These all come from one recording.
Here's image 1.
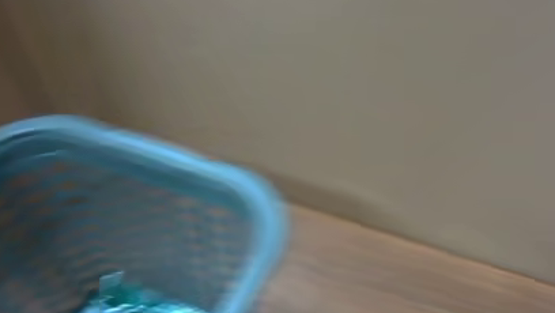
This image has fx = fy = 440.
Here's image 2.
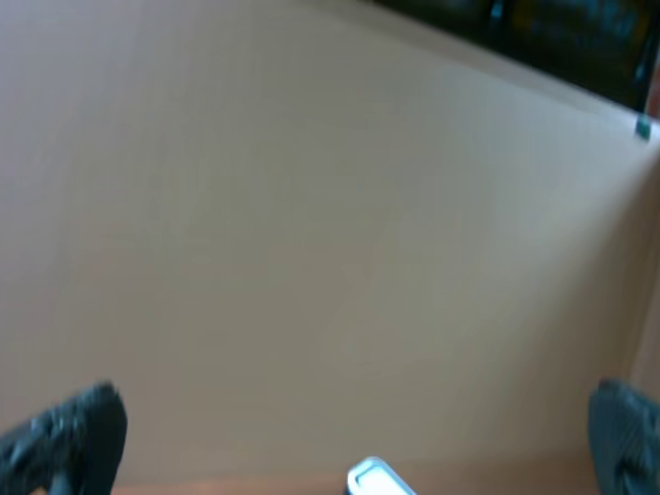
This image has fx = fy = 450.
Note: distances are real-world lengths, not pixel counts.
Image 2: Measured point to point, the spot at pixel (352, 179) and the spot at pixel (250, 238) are 182 millimetres apart.
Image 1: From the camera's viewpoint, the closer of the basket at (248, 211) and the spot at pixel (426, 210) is the basket at (248, 211).
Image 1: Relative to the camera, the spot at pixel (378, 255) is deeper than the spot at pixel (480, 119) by 163 millimetres.
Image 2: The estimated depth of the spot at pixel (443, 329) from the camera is 808 millimetres.
